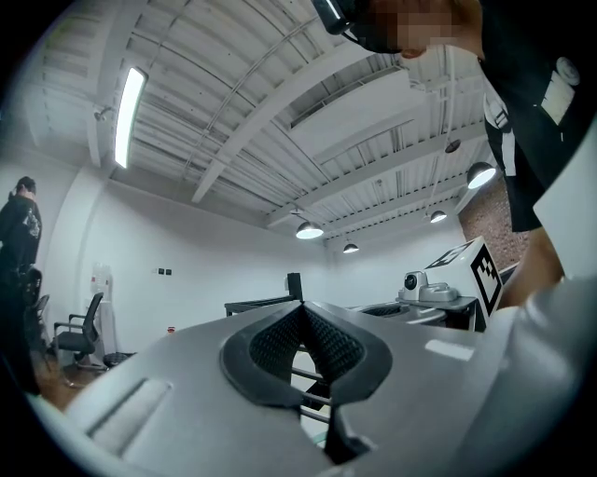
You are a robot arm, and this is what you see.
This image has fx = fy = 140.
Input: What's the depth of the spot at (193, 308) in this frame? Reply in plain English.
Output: Close to 1.72m.
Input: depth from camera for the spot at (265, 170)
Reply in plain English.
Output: About 2.11m from the camera.
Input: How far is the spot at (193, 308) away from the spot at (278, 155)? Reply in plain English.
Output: Just about 2.66m.
